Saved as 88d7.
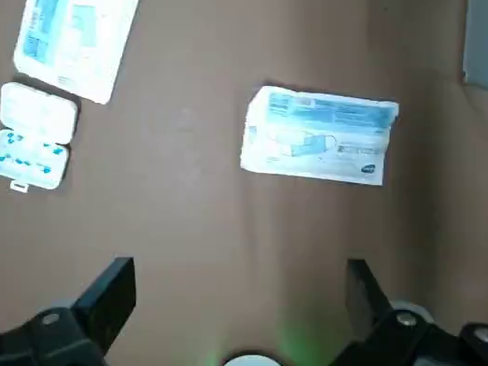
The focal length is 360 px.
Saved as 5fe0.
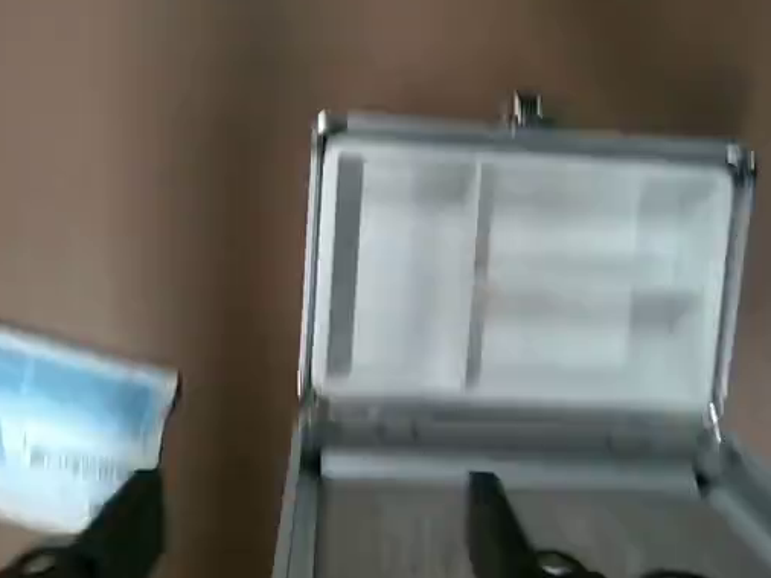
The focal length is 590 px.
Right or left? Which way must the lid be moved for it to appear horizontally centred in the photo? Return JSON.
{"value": "left"}

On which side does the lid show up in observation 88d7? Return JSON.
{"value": "left"}

